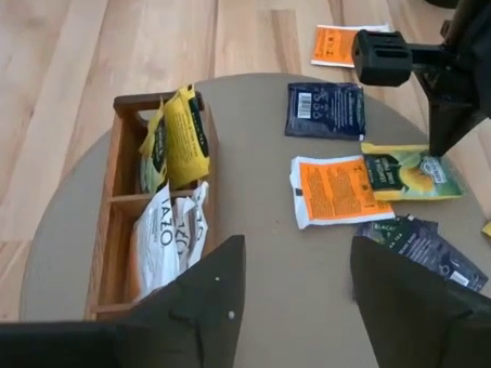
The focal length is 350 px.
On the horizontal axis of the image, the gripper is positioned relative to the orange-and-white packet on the left.
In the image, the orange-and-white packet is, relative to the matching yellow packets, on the right.
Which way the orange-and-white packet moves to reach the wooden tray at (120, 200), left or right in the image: left.
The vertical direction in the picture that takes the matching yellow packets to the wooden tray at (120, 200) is down.
